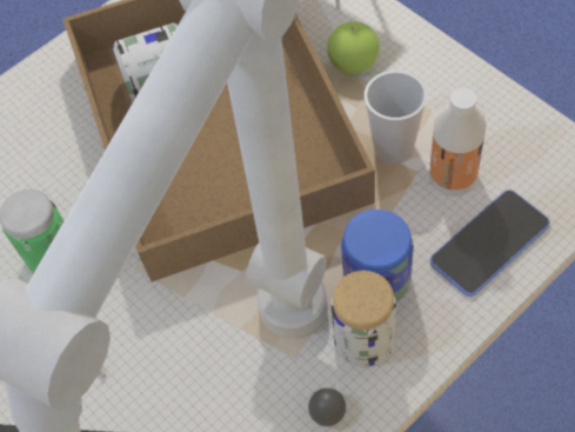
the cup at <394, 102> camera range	118.1 centimetres
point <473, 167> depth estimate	112.3 centimetres
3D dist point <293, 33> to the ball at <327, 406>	54.7 centimetres
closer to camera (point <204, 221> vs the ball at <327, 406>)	the ball at <327, 406>
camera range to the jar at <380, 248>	102.1 centimetres
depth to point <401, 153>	117.8 centimetres
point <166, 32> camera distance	123.0 centimetres
